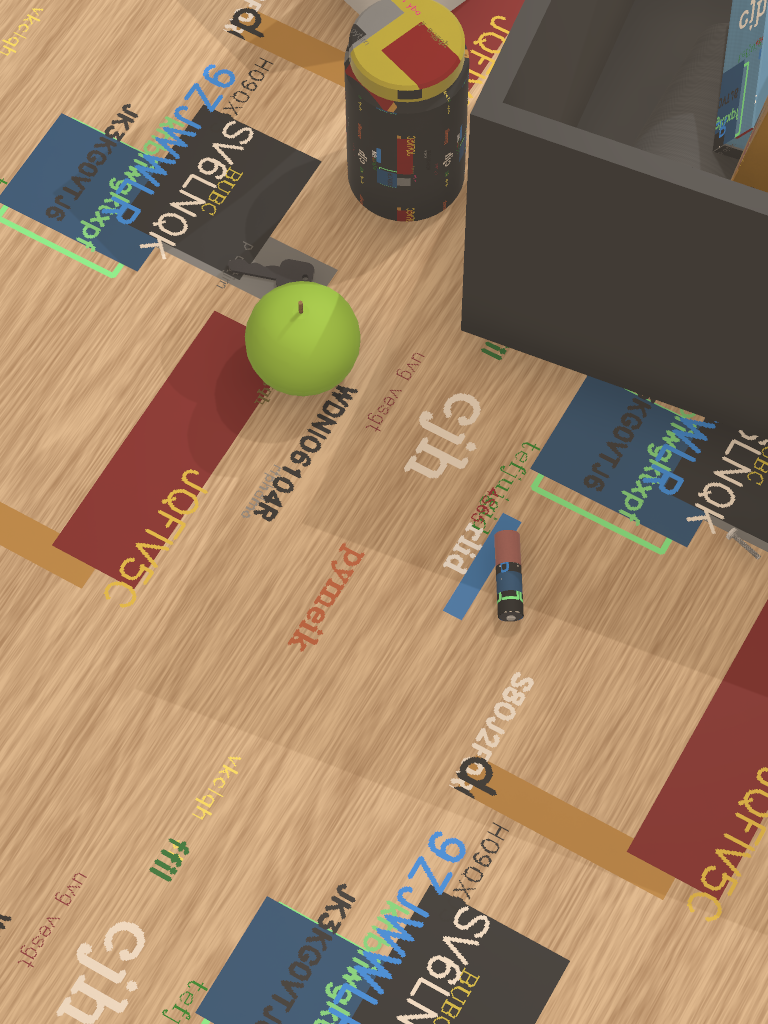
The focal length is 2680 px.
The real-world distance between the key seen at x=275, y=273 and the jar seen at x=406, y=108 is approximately 14 centimeters.
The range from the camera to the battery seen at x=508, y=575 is 148 centimeters.
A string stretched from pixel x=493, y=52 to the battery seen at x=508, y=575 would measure 36 centimeters.
